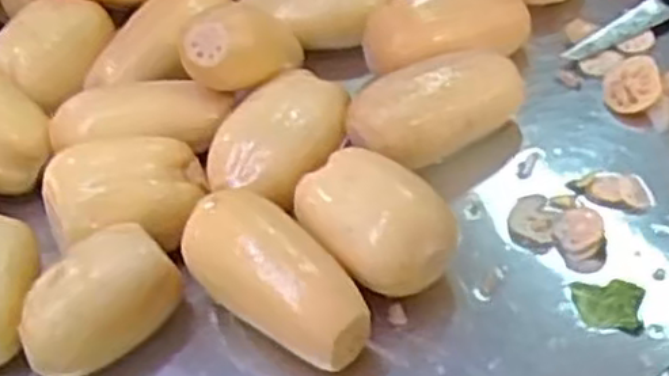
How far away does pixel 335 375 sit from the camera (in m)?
0.566

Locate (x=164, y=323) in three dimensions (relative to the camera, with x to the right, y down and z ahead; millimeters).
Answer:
(-107, 86, 601)

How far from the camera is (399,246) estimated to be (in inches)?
22.57

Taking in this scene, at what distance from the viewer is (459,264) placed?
2.010 feet

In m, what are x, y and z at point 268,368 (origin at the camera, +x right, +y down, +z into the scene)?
(-0.041, 0.112, 0.584)

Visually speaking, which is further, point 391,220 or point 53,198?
point 53,198

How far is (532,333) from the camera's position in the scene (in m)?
0.568

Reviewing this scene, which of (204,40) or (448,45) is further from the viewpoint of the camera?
(448,45)

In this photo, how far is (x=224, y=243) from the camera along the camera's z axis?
1.901 ft

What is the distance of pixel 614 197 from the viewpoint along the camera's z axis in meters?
0.638

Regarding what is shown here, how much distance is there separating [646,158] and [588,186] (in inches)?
1.91

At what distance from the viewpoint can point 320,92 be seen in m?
0.686

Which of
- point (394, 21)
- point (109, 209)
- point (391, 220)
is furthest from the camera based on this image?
point (394, 21)

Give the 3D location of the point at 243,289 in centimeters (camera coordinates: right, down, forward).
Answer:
(-5.6, 6.3, 57.8)

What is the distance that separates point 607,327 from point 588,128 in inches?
7.48

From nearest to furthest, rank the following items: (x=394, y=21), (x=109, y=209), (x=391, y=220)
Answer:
(x=391, y=220) < (x=109, y=209) < (x=394, y=21)

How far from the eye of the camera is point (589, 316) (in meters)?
0.566

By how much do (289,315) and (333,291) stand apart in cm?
3.0

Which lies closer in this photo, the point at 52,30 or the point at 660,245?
the point at 660,245

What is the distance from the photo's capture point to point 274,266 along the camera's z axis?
1.839 ft

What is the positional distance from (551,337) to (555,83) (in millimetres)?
246

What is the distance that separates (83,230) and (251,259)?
0.140 m

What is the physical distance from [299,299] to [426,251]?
8.6cm
